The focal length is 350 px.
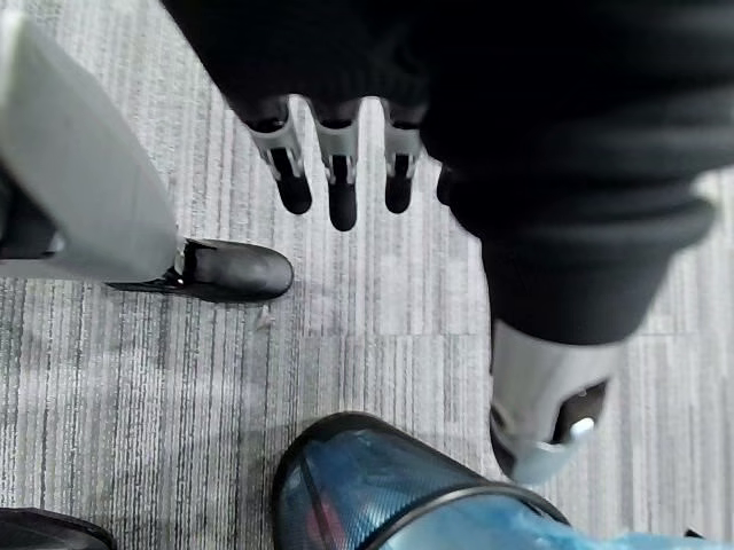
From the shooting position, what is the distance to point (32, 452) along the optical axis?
353 mm

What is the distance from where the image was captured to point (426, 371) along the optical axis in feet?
1.622

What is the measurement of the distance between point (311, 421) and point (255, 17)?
44.3 centimetres

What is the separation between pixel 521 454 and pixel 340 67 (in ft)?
0.307

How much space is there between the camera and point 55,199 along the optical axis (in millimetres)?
95

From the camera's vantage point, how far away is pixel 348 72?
0.067 metres

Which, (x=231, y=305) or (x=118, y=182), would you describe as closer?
(x=118, y=182)

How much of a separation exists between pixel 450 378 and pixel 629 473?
382mm

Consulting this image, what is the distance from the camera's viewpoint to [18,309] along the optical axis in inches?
14.21

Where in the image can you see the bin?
(379, 482)

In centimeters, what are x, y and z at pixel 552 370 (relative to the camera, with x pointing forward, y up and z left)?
(6.4, -1.6, -3.2)

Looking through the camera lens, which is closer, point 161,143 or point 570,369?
point 570,369

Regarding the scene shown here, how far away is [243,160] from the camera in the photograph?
0.430m

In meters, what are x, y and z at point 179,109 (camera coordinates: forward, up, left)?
(0.406, 0.205, 0.232)

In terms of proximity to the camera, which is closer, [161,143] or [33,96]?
[33,96]

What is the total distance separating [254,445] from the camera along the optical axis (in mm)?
417

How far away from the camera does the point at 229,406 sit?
16.27 inches

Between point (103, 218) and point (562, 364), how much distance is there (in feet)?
0.464
